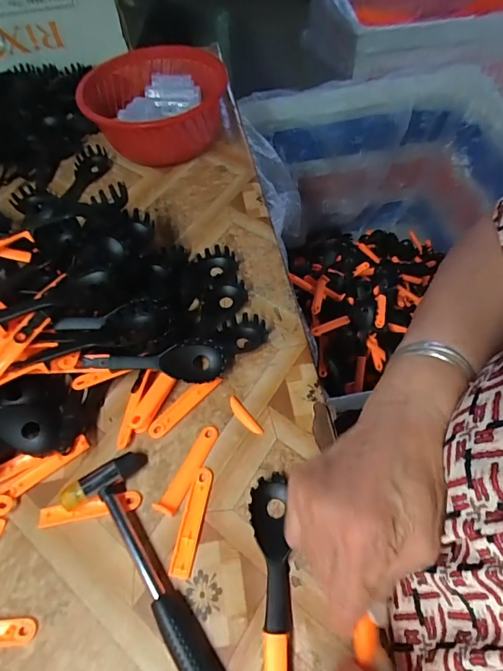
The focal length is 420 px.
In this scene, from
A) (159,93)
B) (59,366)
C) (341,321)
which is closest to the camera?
(59,366)

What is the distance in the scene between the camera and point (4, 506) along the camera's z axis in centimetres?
33.0

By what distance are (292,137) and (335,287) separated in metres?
0.573

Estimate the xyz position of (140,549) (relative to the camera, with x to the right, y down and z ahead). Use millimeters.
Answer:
(-80, 154, 307)

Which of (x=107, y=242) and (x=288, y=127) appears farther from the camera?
(x=288, y=127)

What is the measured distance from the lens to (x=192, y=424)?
36.2 cm

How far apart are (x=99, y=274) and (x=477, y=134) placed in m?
1.083

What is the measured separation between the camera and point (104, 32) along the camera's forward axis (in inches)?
26.48

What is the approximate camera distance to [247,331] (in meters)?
0.405

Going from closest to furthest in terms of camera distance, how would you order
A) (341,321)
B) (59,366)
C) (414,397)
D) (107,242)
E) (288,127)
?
1. (414,397)
2. (59,366)
3. (107,242)
4. (341,321)
5. (288,127)

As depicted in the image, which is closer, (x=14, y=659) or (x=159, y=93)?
(x=14, y=659)

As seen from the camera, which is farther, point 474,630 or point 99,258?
point 99,258

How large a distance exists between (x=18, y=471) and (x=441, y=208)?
1.181 metres

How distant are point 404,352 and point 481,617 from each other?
0.519 feet

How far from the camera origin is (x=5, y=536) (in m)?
0.322

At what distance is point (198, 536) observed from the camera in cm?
31.4

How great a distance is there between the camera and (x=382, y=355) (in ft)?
2.492

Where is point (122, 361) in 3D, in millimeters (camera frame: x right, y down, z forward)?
(-110, 22, 360)

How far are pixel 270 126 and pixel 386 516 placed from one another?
1088mm

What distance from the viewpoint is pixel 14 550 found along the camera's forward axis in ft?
1.041

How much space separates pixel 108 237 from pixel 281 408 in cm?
21.7

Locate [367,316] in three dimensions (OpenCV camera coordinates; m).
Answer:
(0.200, -0.033, 0.732)

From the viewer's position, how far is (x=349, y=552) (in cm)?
21.5
